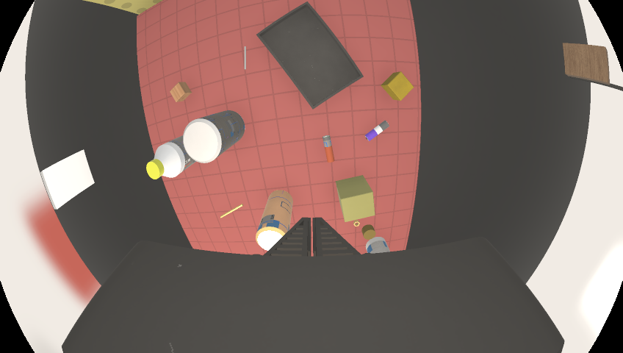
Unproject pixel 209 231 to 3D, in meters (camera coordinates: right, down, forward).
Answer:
(-0.264, 0.141, 0.468)

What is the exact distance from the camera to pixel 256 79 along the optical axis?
1.099ft

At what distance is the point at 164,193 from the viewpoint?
4.000ft

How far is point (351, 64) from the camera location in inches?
12.63

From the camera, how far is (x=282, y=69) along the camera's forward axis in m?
0.329

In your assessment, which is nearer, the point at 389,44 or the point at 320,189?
the point at 389,44

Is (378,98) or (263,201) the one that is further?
(263,201)

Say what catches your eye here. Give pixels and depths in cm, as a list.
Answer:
- tray (310, 54): 31.7 cm
- bottle (170, 159): 27.5 cm
- block (355, 198): 34.6 cm
- can (275, 219): 32.2 cm
- cube (397, 86): 30.7 cm
- battery (328, 148): 37.5 cm

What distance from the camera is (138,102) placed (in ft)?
3.132

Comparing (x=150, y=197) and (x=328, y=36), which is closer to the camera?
(x=328, y=36)

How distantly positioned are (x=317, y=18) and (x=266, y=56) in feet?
0.381

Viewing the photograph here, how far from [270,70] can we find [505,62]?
5.661ft

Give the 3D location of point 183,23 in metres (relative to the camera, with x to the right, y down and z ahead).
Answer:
(-0.261, -0.312, 0.274)

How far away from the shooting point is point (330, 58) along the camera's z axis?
0.320 metres

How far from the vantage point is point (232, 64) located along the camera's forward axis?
0.321 meters

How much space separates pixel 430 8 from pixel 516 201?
196.2cm

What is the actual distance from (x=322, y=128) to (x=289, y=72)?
0.121 meters

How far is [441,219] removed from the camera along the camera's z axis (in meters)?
1.342
